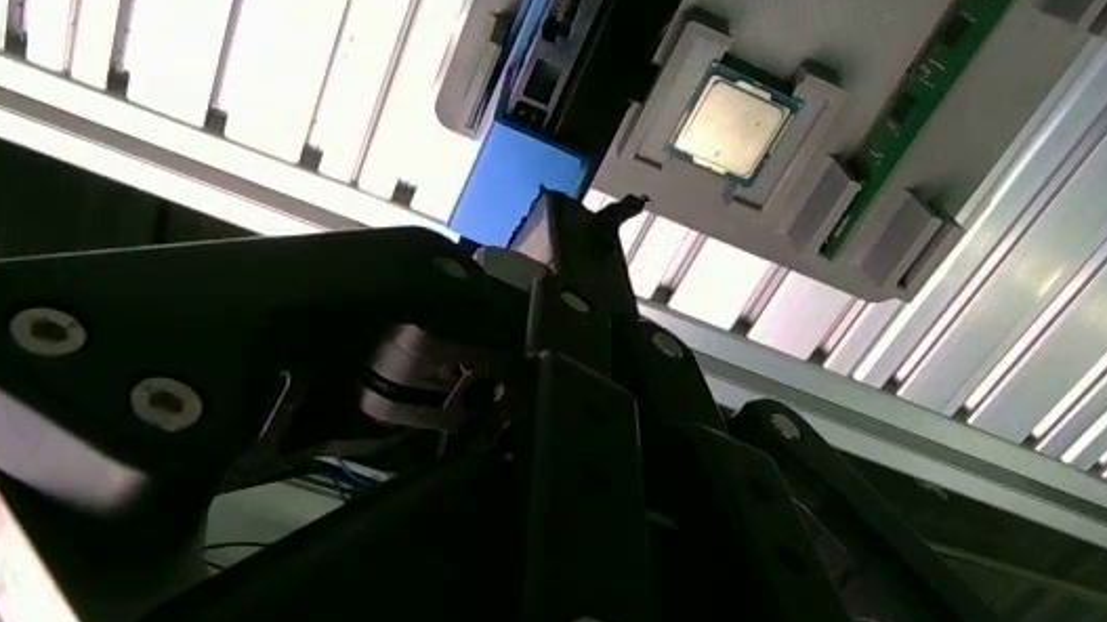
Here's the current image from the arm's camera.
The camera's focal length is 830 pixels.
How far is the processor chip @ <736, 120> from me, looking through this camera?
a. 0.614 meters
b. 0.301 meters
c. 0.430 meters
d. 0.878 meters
b

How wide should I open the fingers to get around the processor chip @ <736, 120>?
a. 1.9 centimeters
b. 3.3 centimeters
b

